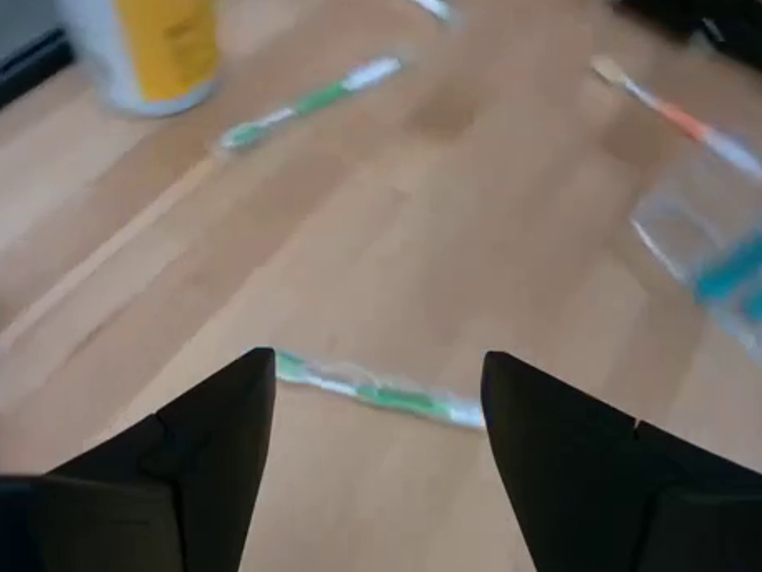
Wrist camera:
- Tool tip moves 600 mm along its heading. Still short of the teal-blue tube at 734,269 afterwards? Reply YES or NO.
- NO
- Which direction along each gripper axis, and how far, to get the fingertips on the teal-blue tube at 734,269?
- Right: 0.287 m / down: 0.070 m / forward: 0.271 m
